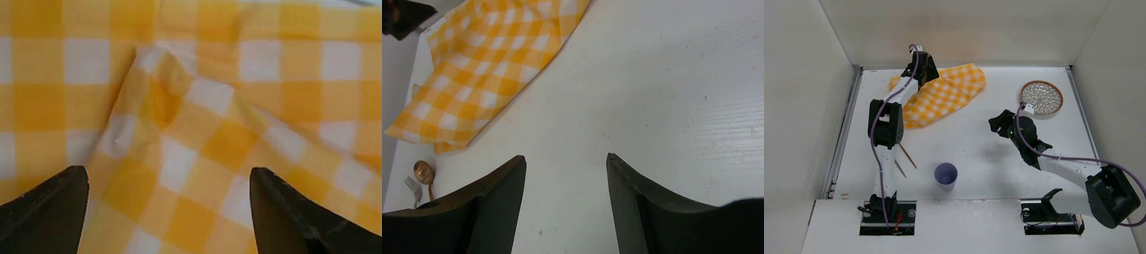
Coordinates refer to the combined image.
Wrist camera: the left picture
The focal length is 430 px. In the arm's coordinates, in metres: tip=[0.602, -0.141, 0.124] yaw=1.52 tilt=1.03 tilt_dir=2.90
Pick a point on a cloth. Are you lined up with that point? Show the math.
Cloth: at (199, 220)
Going straight down, the gripper lands at: (137, 175)
Offset right in the picture ≈ 0.036 m
Offset up in the picture ≈ -0.024 m
Picture right, in the arm's axes = (cos(yaw), sin(yaw)) = (cos(1.52), sin(1.52)) = (0.051, 0.999)
Picture up, in the arm's axes = (-sin(yaw), cos(yaw)) = (-0.999, 0.051)
Move = offset right × picture right + offset up × picture up = 0.036 × (0.051, 0.999) + (-0.024) × (-0.999, 0.051) = (0.026, 0.035) m
Target = tip + move = (0.602, -0.141) + (0.026, 0.035) = (0.628, -0.106) m
Distance to move = √(0.026² + 0.035²) = 0.044 m
Lined up (within 0.02 m)? 0.044 ≥ 0.02, so no
